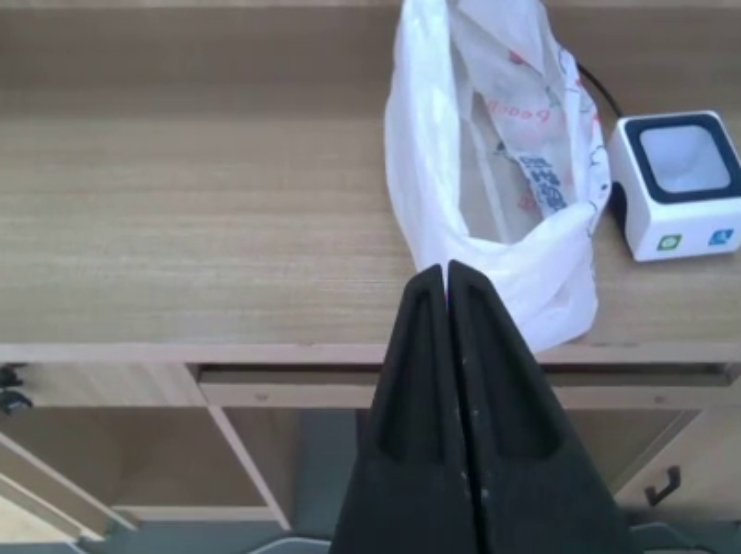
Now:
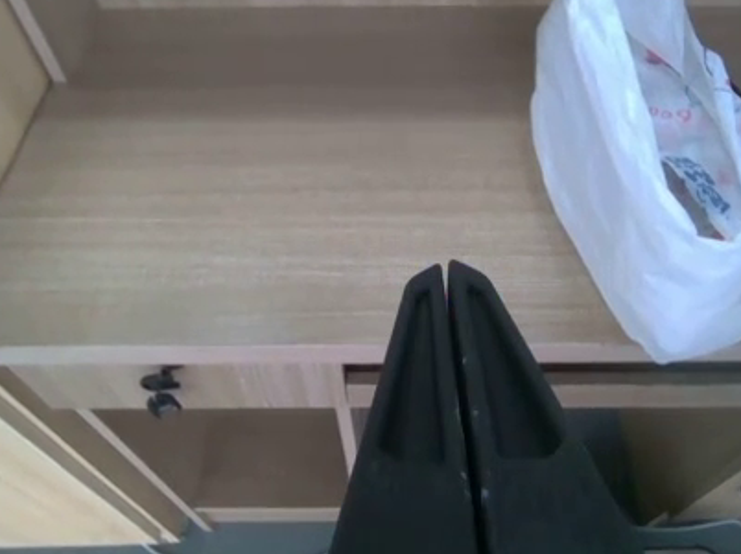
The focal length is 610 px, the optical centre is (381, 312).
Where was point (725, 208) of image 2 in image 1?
[561, 209]
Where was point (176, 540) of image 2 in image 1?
[99, 538]
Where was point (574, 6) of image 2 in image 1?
[408, 6]
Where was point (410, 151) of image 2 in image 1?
[270, 152]
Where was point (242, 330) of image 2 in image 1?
[68, 328]
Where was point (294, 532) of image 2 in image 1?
[218, 532]
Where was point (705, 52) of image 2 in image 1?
[560, 51]
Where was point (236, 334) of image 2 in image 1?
[62, 332]
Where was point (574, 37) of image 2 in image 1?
[405, 38]
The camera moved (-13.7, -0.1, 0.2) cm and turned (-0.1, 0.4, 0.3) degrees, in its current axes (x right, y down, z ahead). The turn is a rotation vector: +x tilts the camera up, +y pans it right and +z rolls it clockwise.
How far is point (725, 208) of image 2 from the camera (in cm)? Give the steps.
Match in image 1: (561, 209)
Lens distortion: small
Without the rotation = (561, 209) rotated by (0.1, -0.4, -0.3) degrees = (556, 207)
Disparity in x = 556 − 725 = -169 px
Pixels from centre = 556 − 381 = 175 px
Depth = (focal length × move right − pixels from centre × move ahead) ÷ disparity = (610 × (-13.7) − 175 × 0.2) ÷ (-169) = (-8357 − 35) ÷ (-169) = -8392 ÷ (-169) = 49.7 cm
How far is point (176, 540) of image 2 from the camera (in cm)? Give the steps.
Match in image 1: (99, 538)
Lens distortion: small
Without the rotation = (99, 538) rotated by (0.1, -0.4, -0.3) degrees = (95, 539)
Disparity in x = 95 − 176 = -81 px
Pixels from centre = 95 − 381 = -286 px
Depth = (focal length × move right − pixels from centre × move ahead) ÷ disparity = (610 × (-13.7) − (-286) × 0.2) ÷ (-81) = (-8357 − (-57.2)) ÷ (-81) = -8299.8 ÷ (-81) = 102.5 cm
